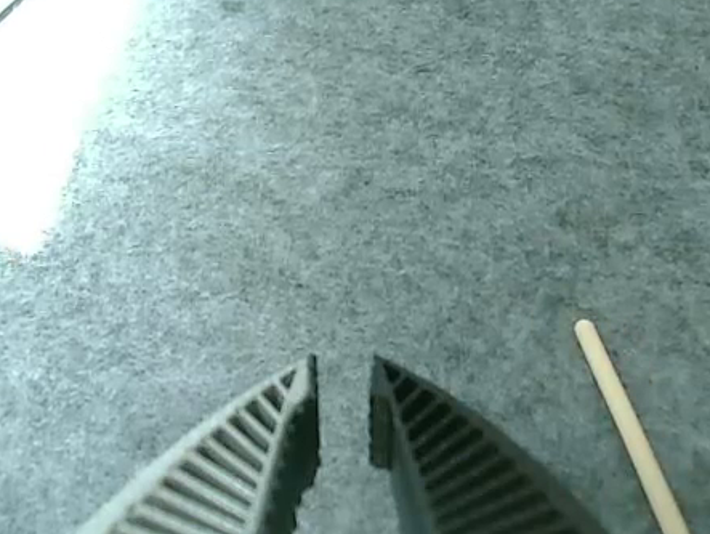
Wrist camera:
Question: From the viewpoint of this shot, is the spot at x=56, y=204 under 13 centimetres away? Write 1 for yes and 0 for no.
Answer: 0

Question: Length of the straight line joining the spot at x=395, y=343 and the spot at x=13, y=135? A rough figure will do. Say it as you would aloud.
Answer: sixteen centimetres

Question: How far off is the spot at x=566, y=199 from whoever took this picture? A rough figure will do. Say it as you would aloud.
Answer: twenty-three centimetres

